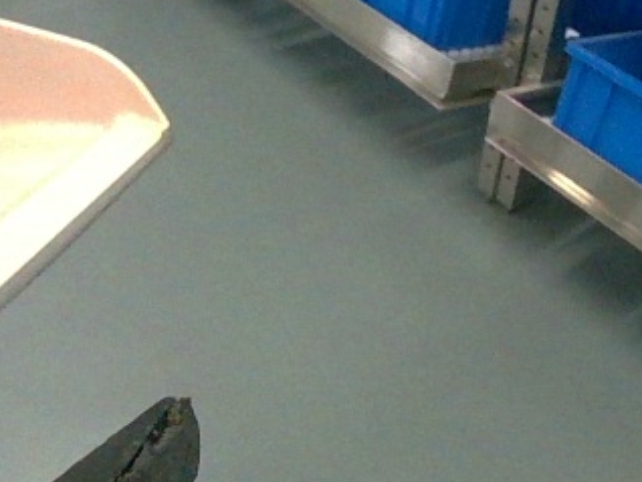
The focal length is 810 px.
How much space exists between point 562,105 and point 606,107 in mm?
101

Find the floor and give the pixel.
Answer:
(404, 388)

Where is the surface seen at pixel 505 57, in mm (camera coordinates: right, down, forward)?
(365, -364, 1559)

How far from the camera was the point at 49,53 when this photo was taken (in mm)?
307

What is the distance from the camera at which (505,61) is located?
156.4 centimetres

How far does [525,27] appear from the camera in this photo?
1.495 m

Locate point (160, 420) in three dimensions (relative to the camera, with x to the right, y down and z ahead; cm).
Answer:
(-1.8, 2.0, 9.6)

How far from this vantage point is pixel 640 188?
1.236 m

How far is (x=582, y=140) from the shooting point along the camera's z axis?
1343mm

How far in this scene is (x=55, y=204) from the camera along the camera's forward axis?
26.6cm

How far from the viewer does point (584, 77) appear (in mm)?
1300

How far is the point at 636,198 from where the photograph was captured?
1.248 m

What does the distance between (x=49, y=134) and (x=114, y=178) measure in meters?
0.049
